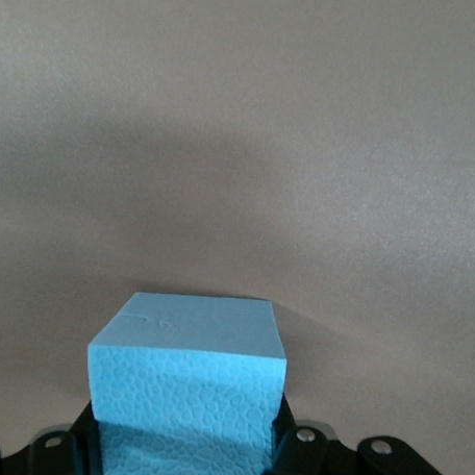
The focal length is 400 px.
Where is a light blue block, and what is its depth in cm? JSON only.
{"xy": [188, 369], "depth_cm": 12.2}
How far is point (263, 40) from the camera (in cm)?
15.8
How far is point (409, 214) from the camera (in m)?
0.166
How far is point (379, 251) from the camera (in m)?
0.169
